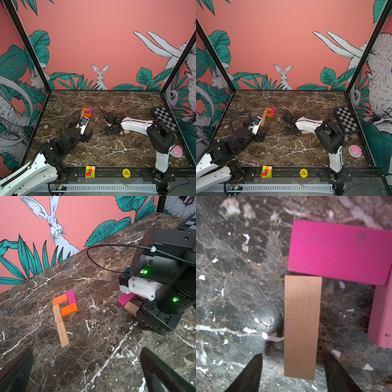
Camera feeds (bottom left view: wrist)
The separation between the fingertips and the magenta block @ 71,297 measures 33.0 centimeters.
